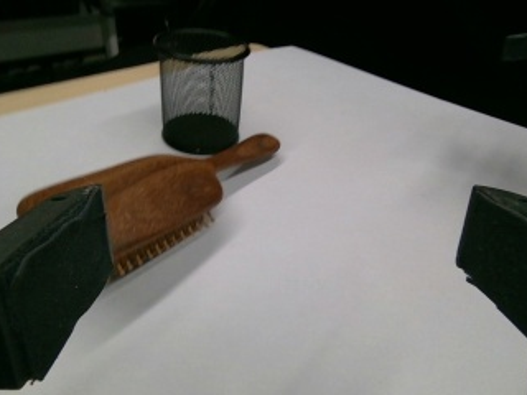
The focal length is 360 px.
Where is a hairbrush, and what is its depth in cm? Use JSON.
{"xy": [152, 193], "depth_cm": 23.8}
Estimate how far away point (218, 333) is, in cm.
21.4
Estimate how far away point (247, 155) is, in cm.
32.9
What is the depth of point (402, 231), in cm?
30.9
